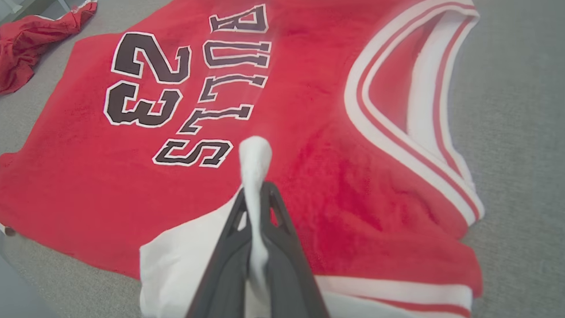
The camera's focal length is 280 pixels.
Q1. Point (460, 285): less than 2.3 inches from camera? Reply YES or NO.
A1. NO

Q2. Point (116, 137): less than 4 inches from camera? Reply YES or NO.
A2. NO

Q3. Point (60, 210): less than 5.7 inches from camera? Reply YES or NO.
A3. NO

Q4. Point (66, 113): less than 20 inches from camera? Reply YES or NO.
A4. YES

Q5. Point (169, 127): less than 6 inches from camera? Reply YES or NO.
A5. NO

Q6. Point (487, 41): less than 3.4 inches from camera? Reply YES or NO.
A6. NO

